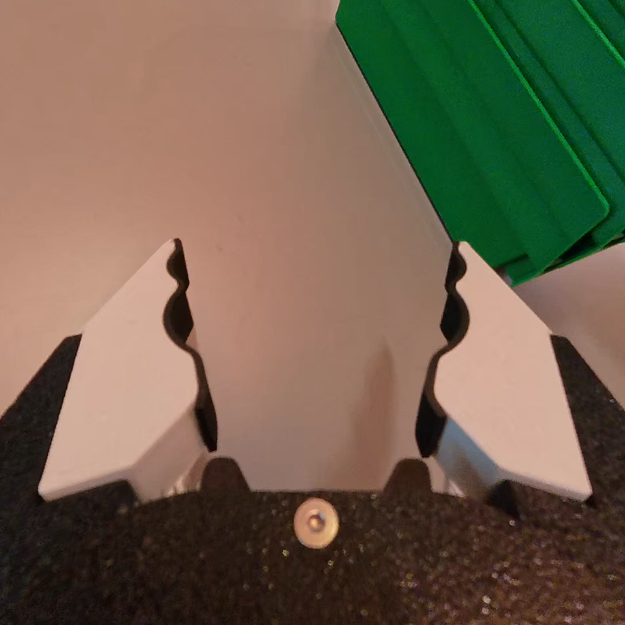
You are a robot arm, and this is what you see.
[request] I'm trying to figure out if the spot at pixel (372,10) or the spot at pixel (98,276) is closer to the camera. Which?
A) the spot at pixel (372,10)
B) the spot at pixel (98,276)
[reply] B
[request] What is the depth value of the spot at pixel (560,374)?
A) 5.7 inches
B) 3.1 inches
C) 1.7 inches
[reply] B
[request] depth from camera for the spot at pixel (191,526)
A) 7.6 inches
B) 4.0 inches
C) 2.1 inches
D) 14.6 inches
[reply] C
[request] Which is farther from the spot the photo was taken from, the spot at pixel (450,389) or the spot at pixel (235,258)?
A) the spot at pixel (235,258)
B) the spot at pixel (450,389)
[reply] A
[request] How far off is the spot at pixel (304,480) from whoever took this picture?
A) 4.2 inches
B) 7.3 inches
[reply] B
